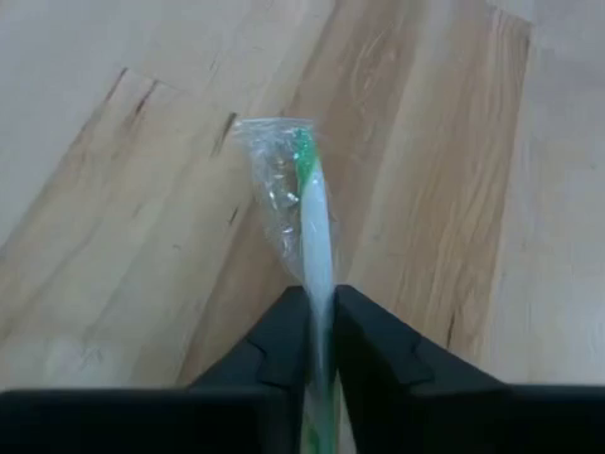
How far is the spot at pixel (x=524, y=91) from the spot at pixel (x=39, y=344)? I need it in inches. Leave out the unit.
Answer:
6.7
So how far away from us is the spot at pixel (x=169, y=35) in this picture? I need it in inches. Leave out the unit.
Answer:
4.9
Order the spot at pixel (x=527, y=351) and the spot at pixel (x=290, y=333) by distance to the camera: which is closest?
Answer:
spot at pixel (x=290, y=333)
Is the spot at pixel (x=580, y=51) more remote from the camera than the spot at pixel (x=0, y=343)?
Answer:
Yes
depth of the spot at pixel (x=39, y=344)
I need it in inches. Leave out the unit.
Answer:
3.5
